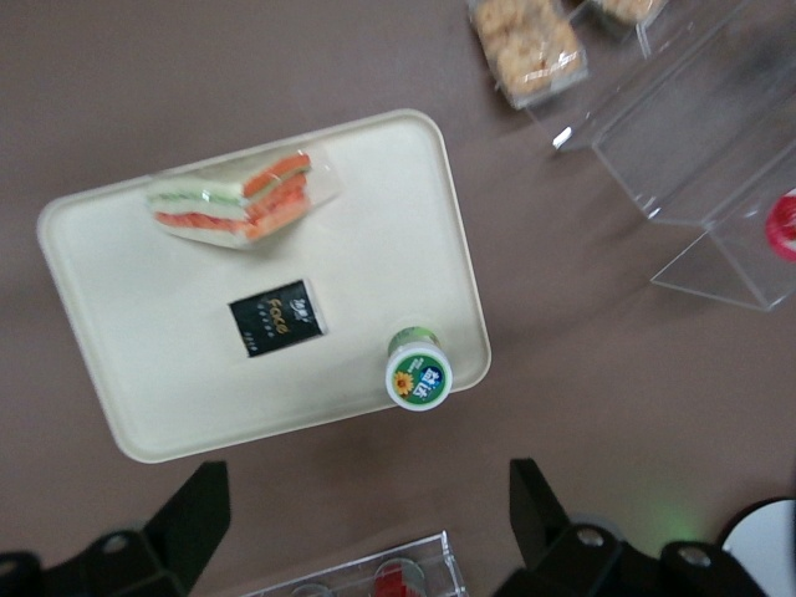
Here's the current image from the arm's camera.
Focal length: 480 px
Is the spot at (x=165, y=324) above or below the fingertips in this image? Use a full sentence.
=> The spot at (x=165, y=324) appears above the fingertips in the image.
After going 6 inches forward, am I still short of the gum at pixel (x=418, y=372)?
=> yep
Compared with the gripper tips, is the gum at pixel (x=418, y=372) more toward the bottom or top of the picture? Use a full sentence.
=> The gum at pixel (x=418, y=372) is closer to the top edge than the gripper tips.
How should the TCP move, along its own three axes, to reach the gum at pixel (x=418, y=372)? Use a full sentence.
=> In the gripper frame, the offset from the fingertips to the gum at pixel (x=418, y=372) is 0.8 inches to the right, 1.4 inches down and 9.1 inches forward.
